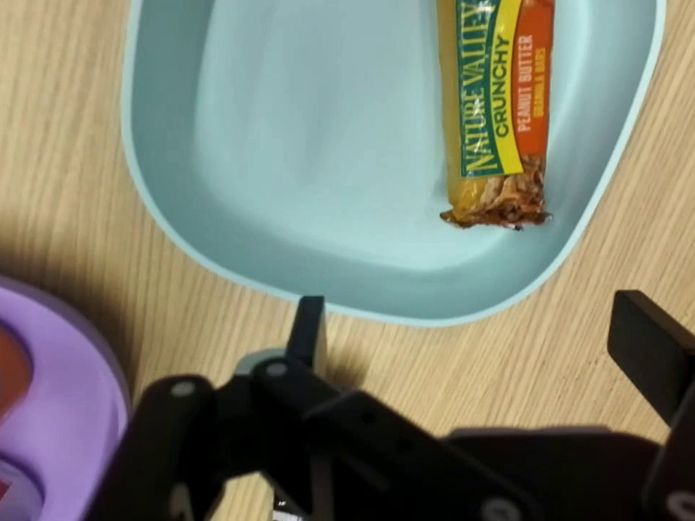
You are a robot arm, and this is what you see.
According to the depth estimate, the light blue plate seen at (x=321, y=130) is 228 millimetres from the camera.
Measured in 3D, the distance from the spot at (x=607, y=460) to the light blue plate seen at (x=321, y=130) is 175 millimetres.
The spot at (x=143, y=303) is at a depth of 252 millimetres.
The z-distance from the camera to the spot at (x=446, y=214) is 230 millimetres.
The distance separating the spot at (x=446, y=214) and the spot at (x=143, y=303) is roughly 145 millimetres.
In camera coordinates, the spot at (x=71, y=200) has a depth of 235 millimetres.
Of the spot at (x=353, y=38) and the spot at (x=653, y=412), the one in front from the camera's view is the spot at (x=353, y=38).
